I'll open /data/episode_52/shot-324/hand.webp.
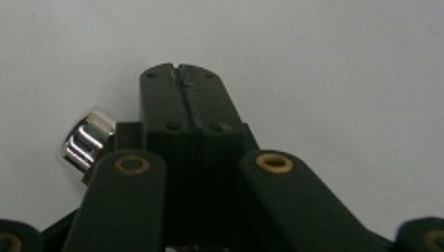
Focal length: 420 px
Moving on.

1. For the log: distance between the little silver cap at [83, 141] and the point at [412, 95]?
Straight line: 0.100 m.
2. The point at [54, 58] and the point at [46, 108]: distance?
Close to 0.016 m.
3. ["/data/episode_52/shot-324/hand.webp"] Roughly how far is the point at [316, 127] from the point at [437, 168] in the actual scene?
0.037 m
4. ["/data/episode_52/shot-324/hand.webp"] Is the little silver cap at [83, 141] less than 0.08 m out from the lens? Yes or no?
No
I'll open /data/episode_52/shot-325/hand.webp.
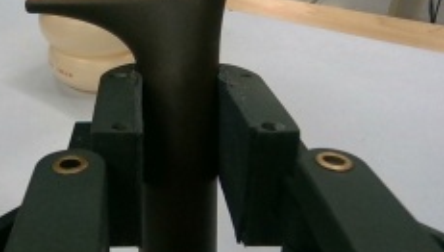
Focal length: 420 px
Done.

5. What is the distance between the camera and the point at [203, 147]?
The point at [203, 147] sits about 0.096 m away.
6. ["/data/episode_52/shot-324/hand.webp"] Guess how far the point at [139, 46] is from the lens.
Estimated at 0.126 m.
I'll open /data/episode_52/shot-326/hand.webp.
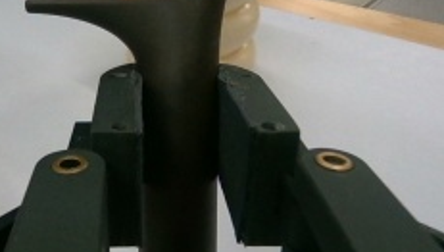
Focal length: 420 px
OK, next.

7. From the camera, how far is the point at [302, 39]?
Looks like 0.401 m.
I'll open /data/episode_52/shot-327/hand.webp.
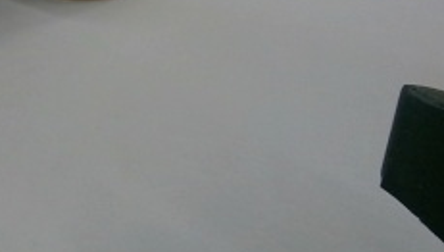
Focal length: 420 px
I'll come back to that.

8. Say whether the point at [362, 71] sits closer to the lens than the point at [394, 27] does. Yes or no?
Yes
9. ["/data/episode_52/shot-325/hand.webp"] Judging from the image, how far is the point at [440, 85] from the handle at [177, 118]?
About 0.300 m.
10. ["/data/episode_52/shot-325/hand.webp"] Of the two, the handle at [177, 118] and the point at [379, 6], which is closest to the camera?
The handle at [177, 118] is nearer.
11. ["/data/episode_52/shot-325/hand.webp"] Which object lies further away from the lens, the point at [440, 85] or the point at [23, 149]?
The point at [440, 85] is the more distant one.
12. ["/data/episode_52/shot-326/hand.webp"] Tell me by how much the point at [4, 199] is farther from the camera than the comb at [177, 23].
Looks like 0.147 m.
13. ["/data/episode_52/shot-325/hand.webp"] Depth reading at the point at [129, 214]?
0.078 m, roughly.
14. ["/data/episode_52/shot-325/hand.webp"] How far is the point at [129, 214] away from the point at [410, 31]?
Straight line: 0.441 m.
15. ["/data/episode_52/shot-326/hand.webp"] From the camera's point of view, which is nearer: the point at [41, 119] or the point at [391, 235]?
The point at [391, 235].
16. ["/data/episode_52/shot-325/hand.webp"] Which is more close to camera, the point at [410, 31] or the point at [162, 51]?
That's the point at [162, 51].
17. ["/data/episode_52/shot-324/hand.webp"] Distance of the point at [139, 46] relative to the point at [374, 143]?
About 0.076 m, straight-line.
